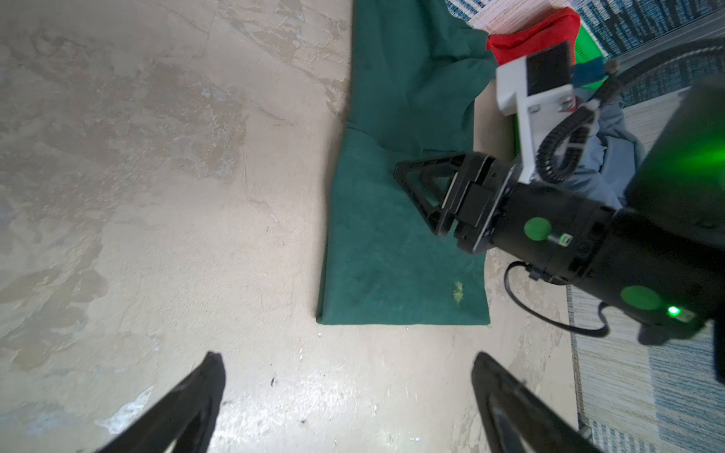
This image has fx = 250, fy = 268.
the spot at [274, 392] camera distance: 0.219 m.
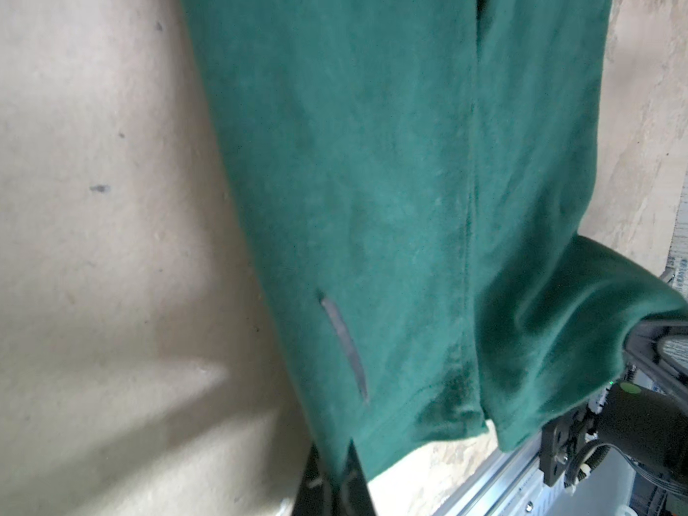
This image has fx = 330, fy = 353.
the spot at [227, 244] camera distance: 0.093 m.
